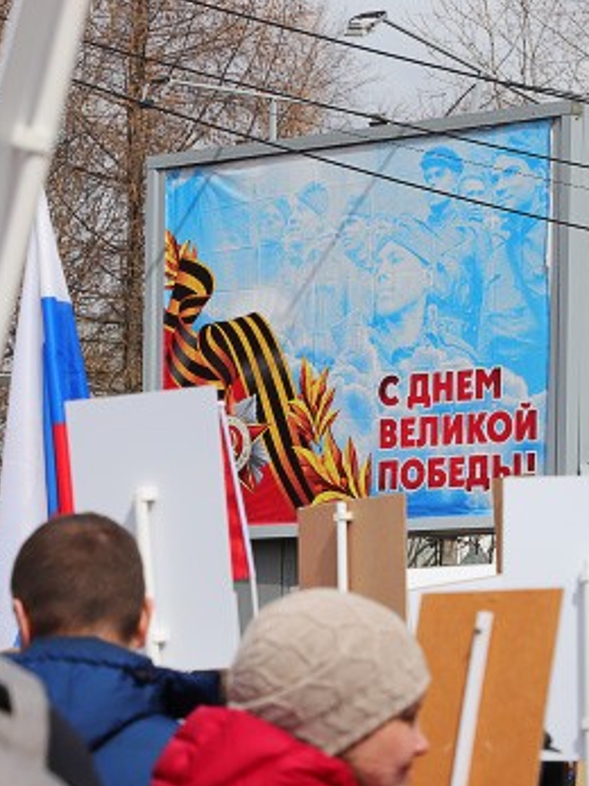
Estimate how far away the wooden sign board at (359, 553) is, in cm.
632.4
